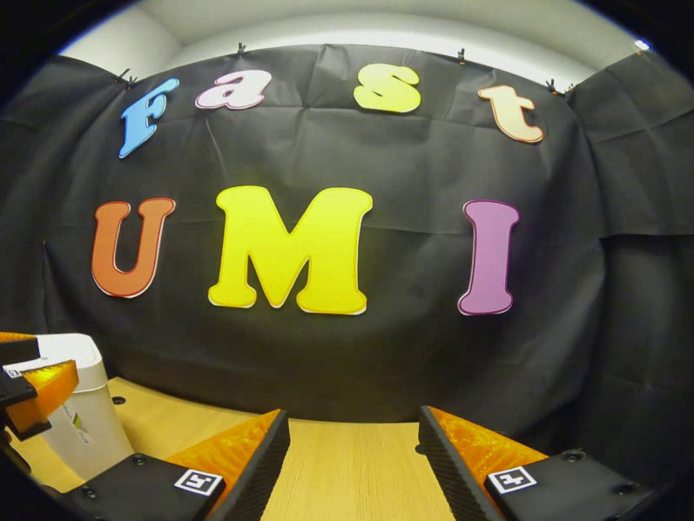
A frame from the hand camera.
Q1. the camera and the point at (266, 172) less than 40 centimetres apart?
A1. No.

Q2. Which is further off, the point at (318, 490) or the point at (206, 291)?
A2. The point at (206, 291).

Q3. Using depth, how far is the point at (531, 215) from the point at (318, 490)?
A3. 84.7 centimetres.

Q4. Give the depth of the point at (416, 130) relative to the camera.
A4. 63.8 centimetres.

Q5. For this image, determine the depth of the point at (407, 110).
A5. 64.9 centimetres.

